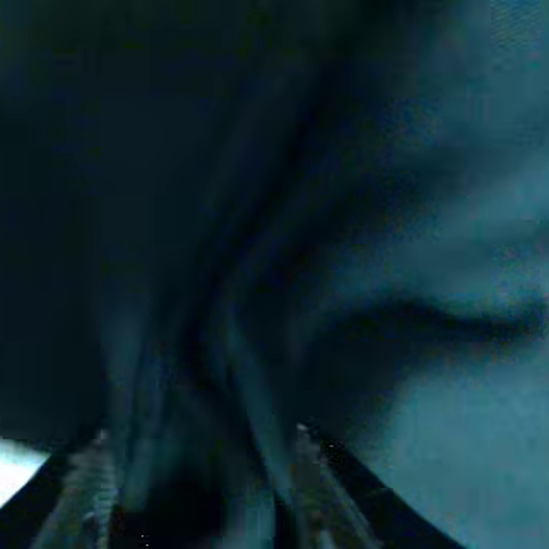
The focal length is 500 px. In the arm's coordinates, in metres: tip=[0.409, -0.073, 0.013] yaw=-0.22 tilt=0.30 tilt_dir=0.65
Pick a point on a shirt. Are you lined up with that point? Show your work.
Shirt: pixel (443, 199)
Where the gripper would land: (184, 410)
Error right in the picture: about 0.060 m
Error up in the picture: about 0.047 m
Picture right, in the arm's axes = (cos(yaw), sin(yaw)) = (cos(-0.22), sin(-0.22)) = (0.976, -0.218)
Picture up, in the arm's axes = (-sin(yaw), cos(yaw)) = (0.218, 0.976)
Move = error right * picture right + error up * picture up = 0.060 * (0.976, -0.218) + 0.047 * (0.218, 0.976) = (0.069, 0.033) m
Target = tip + move = (0.409, -0.073) + (0.069, 0.033) = (0.478, -0.040) m
Distance to move = sqrt(0.069^2 + 0.033^2) = 0.076 m
Lined up (within 0.02 m)? 0.076 >= 0.02, so no
